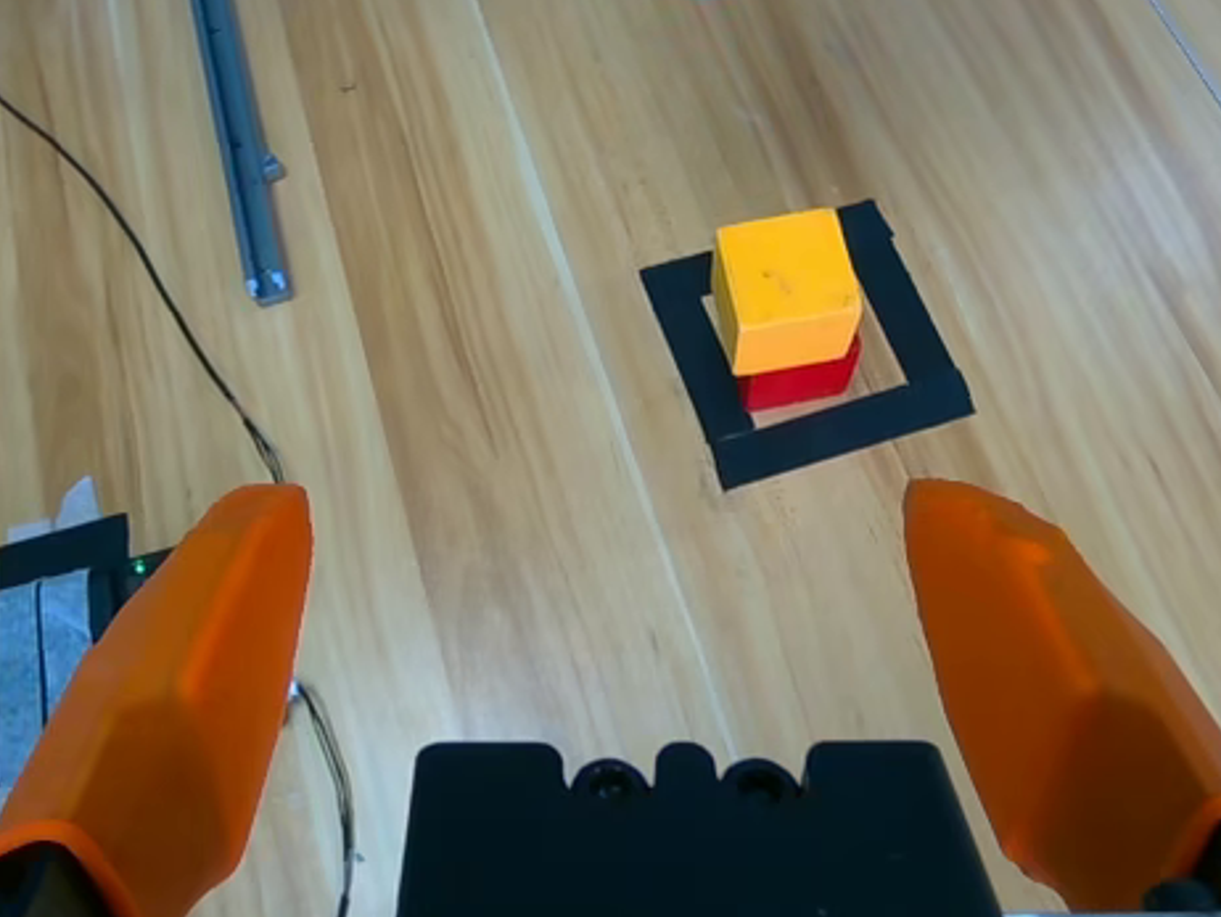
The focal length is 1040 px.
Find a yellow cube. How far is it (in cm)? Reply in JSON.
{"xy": [788, 294], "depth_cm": 33.3}
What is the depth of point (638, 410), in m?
0.41
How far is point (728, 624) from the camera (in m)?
0.38
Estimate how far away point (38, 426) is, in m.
0.43
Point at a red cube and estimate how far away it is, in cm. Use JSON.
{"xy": [807, 384], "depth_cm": 38.8}
